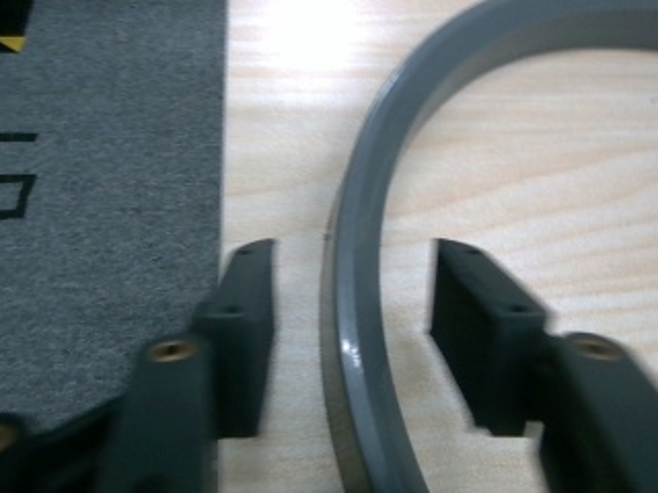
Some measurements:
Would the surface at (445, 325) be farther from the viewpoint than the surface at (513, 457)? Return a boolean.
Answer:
false
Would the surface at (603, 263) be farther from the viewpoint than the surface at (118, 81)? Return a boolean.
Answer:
false
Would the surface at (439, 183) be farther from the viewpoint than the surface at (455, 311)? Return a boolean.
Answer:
true
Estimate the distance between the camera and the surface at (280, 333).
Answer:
About 11.1 centimeters from the camera.
